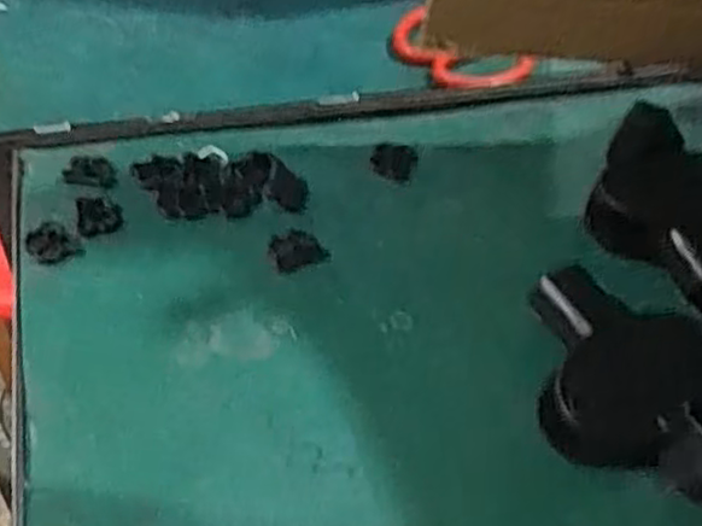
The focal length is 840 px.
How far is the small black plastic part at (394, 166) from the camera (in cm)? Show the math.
Edge pixels: (369, 162), (418, 162)
Real size ≈ 3.2 cm
Apparent size = 418 - 369 = 49 px
Depth = focal length × real size / apparent size = 840 × 3.2 / 49 = 54.9 cm
